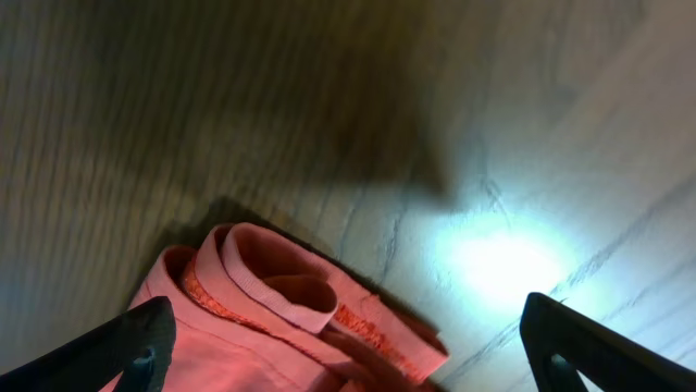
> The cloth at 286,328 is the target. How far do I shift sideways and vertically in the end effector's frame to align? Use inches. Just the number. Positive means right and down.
-0.8, 1.1
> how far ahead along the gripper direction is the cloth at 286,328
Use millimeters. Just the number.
25
